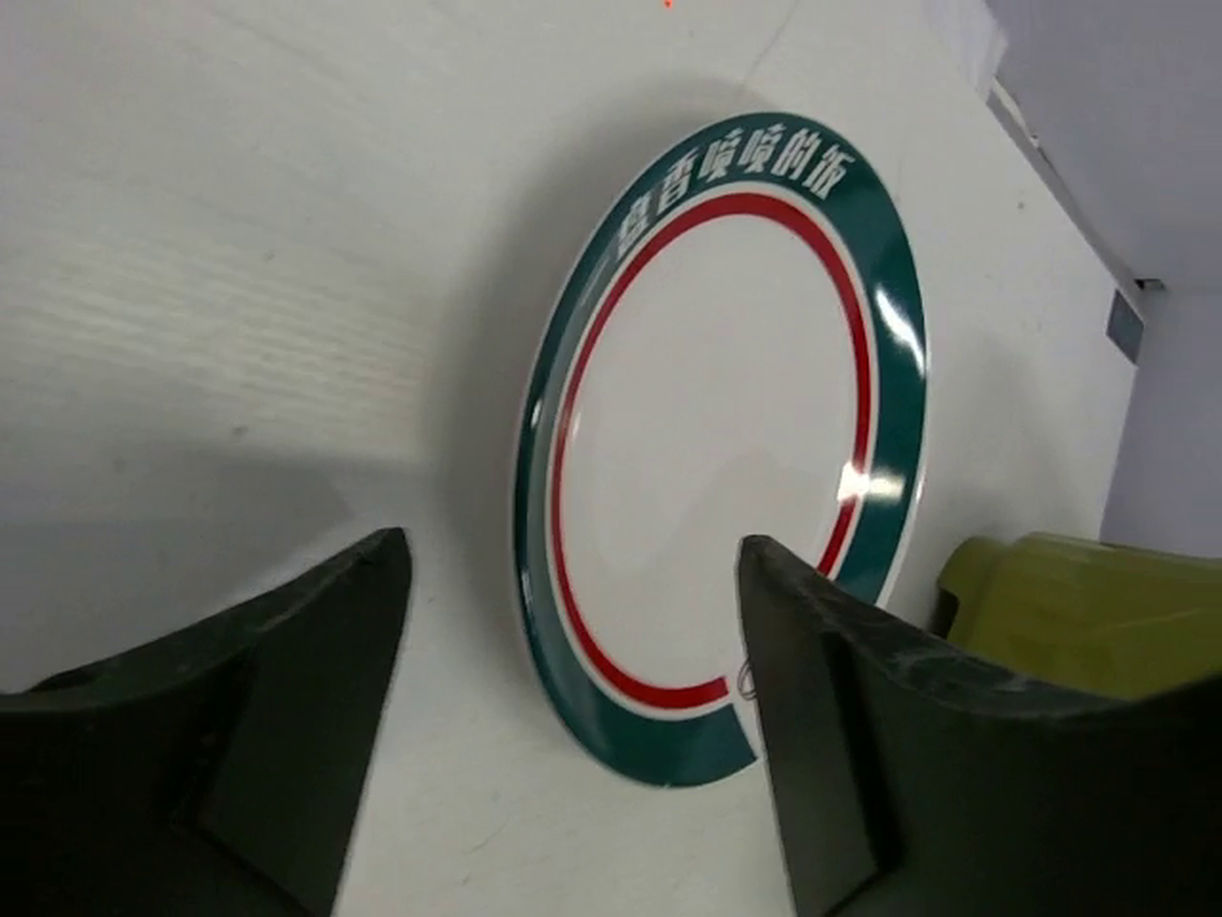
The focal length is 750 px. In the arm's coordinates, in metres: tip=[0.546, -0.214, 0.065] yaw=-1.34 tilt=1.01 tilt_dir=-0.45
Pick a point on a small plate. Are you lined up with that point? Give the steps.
Small plate: pixel (728, 383)
Spot straight below the gripper: (499, 529)
Gap right in the image ≈ 0.092 m
Gap up in the image ≈ 0.028 m
Image right, in the arm's axes = (cos(yaw), sin(yaw)) = (cos(-1.34), sin(-1.34)) = (0.229, -0.973)
Image up, in the arm's axes = (-sin(yaw), cos(yaw)) = (0.973, 0.229)
Move = gap right × image right + gap up × image up = 0.092 × (0.229, -0.973) + 0.028 × (0.973, 0.229) = (0.048, -0.083) m
Target = tip + move = (0.546, -0.214) + (0.048, -0.083) = (0.594, -0.297) m
Length of the move = √(0.048² + (-0.083)²) = 0.096 m
Lined up (within 0.02 m)? 0.096 ≥ 0.02, so no
